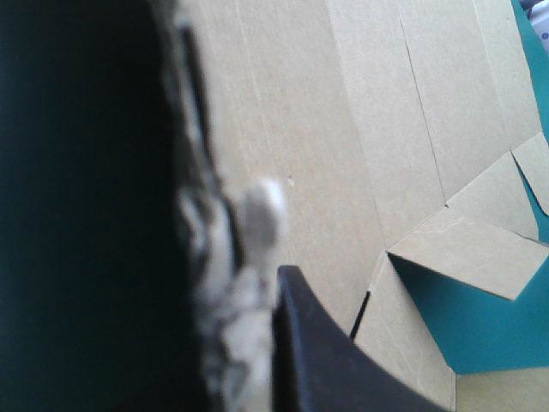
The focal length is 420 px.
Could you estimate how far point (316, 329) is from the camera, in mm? Roughly 83mm from the viewpoint.
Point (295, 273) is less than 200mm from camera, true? Yes.
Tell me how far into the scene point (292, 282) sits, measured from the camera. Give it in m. I'd estimate 0.103m.
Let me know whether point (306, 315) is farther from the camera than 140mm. No.
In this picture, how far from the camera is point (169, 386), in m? Around 0.064m.
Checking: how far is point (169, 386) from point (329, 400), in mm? About 24mm, straight-line.
